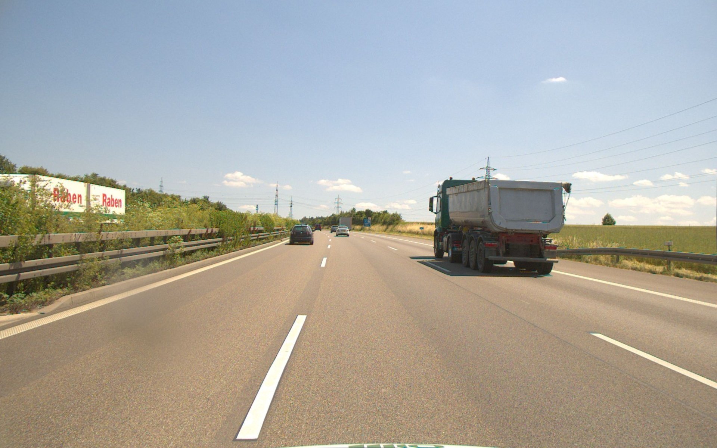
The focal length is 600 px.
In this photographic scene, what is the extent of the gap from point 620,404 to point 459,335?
3.42 metres

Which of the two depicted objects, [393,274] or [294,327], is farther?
[393,274]

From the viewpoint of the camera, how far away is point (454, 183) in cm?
2861

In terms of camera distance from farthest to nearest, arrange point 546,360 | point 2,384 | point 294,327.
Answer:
point 294,327 > point 546,360 > point 2,384

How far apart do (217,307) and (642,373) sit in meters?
7.18

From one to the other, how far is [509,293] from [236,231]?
65.8 ft

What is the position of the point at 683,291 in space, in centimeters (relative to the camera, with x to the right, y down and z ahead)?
(789, 166, 1489)

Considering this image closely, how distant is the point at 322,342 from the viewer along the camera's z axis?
25.6 feet

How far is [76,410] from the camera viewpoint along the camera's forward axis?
194 inches

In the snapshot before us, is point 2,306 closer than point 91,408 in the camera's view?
No

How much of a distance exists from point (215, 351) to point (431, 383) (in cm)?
276

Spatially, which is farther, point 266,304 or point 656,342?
point 266,304

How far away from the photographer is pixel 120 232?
15.3 meters

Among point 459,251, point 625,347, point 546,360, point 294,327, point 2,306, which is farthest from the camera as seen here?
point 459,251

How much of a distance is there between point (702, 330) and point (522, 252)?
10.7m

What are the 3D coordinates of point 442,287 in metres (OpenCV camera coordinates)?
(1.94, 1.58, 14.97)

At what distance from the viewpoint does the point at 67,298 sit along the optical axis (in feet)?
35.7

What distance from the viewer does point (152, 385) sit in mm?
5656

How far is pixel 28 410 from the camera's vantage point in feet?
16.1

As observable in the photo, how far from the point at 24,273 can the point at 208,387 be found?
6.48m

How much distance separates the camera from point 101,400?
521 cm

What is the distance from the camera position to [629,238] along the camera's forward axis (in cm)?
4115

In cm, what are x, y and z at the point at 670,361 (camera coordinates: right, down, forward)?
(363, 160, 716)
